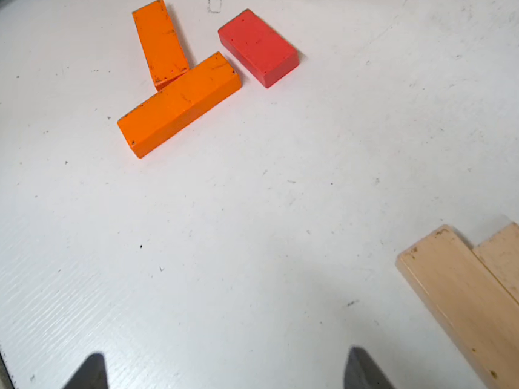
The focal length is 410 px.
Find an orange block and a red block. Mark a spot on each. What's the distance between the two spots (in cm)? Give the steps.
Orange block: pixel (155, 120), depth ≈ 28.3 cm
Red block: pixel (264, 52), depth ≈ 28.8 cm
Offset across the image ≈ 8.9 cm
Depth offset = 28.8 - 28.3 = 0.5 cm
Distance = sqrt(offset across the image^2 + depth offset^2) = sqrt(8.9^2 + 0.5^2) = 8.9 cm
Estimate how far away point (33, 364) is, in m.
0.235
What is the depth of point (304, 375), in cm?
19.7
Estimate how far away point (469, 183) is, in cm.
22.2
